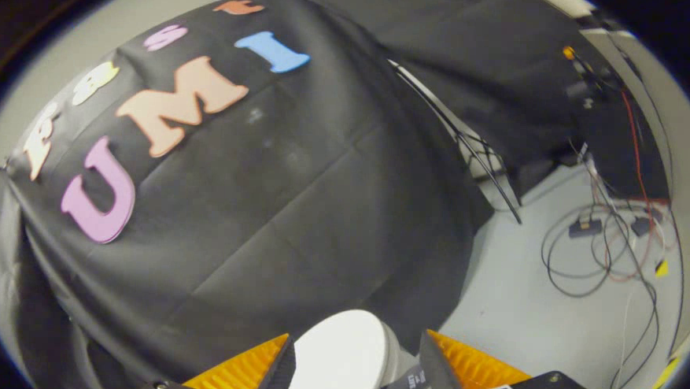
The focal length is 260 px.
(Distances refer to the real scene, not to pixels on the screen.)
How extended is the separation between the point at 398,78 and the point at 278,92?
0.510 m

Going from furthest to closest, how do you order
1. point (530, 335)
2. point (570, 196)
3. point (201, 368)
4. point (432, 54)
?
point (432, 54) > point (570, 196) > point (201, 368) > point (530, 335)

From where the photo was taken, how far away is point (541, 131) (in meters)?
0.827

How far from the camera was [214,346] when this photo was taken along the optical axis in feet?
1.990

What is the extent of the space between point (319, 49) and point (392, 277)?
1.030 metres

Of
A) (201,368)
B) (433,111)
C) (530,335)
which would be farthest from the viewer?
(433,111)

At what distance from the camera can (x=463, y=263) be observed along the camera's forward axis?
93.1 centimetres

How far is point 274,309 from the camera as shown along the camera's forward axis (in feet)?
2.284

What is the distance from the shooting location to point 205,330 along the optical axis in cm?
61.0

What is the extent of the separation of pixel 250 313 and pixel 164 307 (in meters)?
0.287

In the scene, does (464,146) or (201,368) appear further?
(464,146)

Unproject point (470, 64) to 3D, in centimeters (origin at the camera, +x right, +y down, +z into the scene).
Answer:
(45.7, -60.1, 79.0)

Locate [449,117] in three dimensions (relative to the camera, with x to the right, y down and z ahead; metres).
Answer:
(0.439, -0.399, 1.013)

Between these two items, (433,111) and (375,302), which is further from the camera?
(433,111)

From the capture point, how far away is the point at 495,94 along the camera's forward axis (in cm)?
82.7

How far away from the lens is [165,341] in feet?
1.778

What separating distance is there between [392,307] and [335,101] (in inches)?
33.37

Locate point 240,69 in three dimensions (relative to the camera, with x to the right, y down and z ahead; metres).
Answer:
(-0.365, -0.528, 0.764)

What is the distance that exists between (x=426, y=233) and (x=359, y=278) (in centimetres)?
30.8

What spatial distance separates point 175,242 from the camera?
0.629 metres

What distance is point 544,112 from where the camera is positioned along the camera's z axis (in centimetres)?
75.9

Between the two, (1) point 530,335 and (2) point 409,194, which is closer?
(1) point 530,335

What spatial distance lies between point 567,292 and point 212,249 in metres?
0.978
